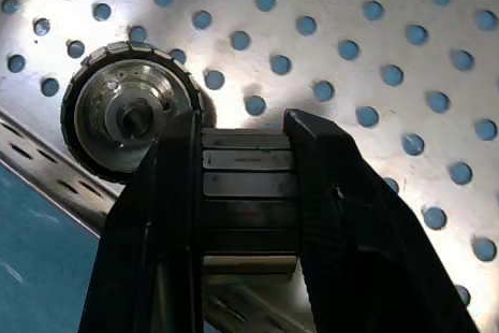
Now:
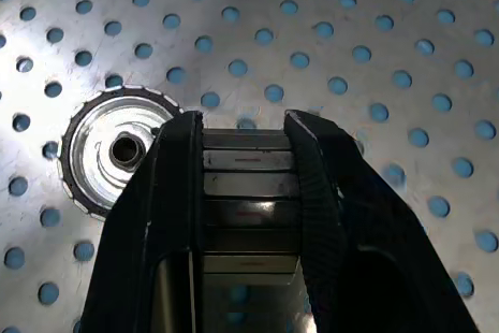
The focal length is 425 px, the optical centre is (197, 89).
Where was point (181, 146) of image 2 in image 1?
on the gripper
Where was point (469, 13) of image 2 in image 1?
out of view
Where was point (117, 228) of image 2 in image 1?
on the gripper
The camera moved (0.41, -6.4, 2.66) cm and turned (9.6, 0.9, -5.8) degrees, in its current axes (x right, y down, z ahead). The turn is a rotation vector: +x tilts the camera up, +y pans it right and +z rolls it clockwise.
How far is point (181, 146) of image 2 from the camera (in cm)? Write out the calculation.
Match in image 1: it moves with the camera, so can't triangulate
Estimated depth ≈ 7.7 cm
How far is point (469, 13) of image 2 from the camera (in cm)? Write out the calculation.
Match in image 1: out of view, so can't triangulate
Estimated depth ≈ 15.4 cm
